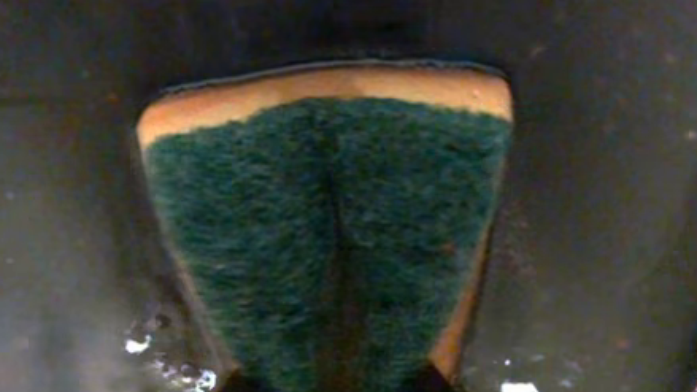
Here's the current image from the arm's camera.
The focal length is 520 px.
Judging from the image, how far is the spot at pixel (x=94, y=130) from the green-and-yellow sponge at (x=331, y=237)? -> 46 mm
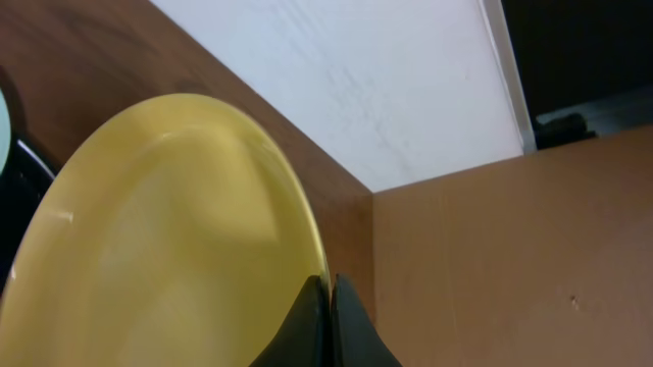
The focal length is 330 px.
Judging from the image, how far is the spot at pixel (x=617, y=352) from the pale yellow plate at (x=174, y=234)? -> 635 mm
